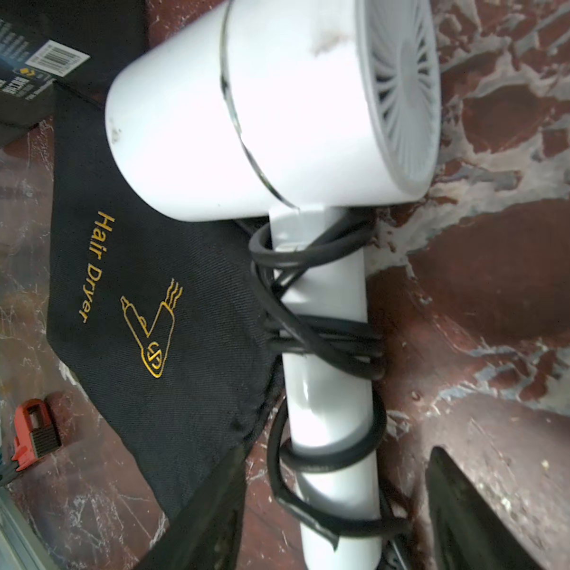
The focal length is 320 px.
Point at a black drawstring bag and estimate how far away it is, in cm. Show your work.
Position in the image: (156, 333)
Edges: (55, 152), (253, 441)
Apparent size = √((253 − 55)² + (441 − 152)²) = 350 px
Actual size ≈ 23.8 cm
Depth = focal length × actual size ÷ apparent size = 320 × 23.8 ÷ 350 = 21.8 cm
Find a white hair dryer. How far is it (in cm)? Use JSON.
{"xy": [276, 113], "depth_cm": 8.2}
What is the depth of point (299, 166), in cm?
8.9
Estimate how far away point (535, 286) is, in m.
0.110
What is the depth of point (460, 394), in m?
0.125
